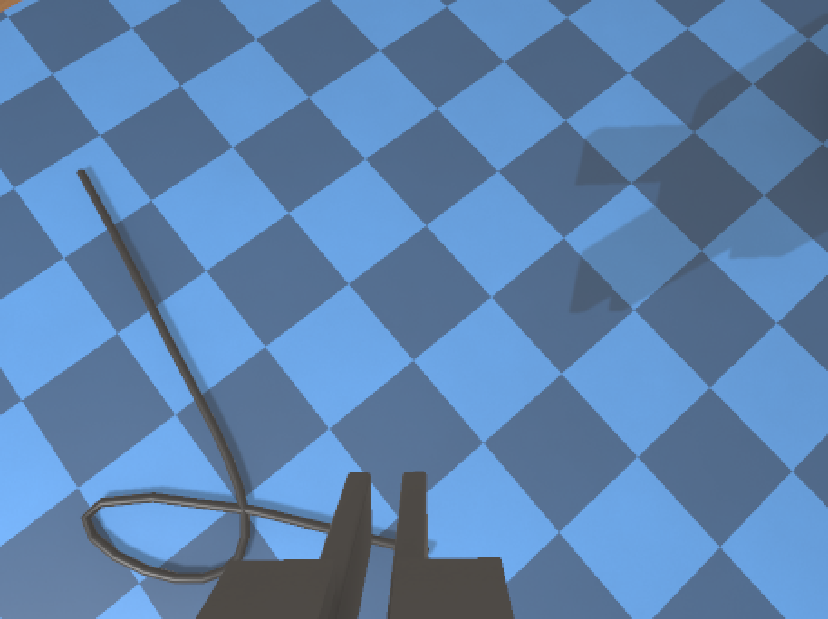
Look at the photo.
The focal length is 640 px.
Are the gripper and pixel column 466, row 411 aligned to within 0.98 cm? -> no
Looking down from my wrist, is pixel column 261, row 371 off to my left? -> yes
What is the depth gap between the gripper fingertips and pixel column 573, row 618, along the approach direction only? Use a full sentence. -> The approach depth from the fingertips to pixel column 573, row 618 is about 2 in.
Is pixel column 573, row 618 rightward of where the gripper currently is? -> yes
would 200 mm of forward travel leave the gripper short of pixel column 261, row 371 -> no
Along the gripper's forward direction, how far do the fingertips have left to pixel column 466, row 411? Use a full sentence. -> Along the gripper's pointing direction, pixel column 466, row 411 lies ahead of the fingertips by 3 in.
